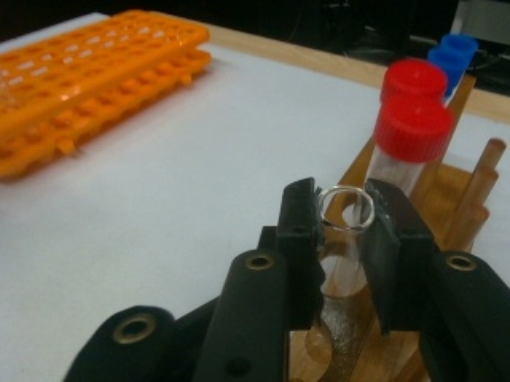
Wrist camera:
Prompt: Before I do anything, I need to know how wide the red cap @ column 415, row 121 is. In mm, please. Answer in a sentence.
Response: The real-world width of the red cap @ column 415, row 121 is close to 19 mm.

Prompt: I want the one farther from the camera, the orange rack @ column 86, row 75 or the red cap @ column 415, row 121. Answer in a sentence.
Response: Of the orange rack @ column 86, row 75 and the red cap @ column 415, row 121, the one with the larger depth is the orange rack.

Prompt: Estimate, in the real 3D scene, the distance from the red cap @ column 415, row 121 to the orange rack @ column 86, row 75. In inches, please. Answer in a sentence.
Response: Taking depth into account, the red cap @ column 415, row 121 and the orange rack @ column 86, row 75 are 12.3 in apart.

